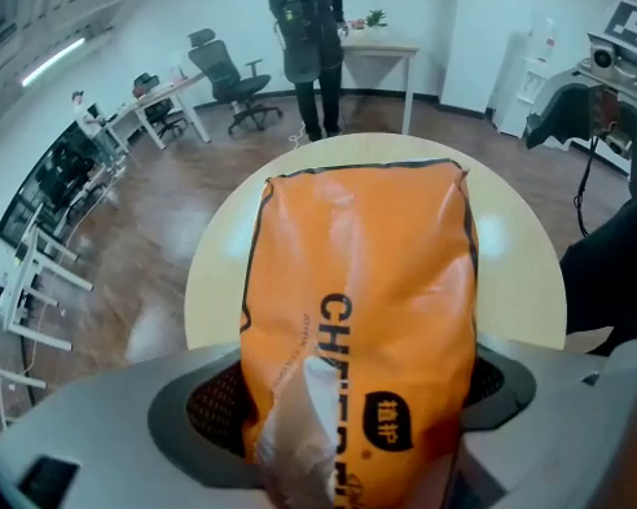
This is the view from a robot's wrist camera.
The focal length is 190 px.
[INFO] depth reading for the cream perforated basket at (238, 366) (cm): not in this picture
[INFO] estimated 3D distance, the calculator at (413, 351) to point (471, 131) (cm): calculator not found
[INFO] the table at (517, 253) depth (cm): 20
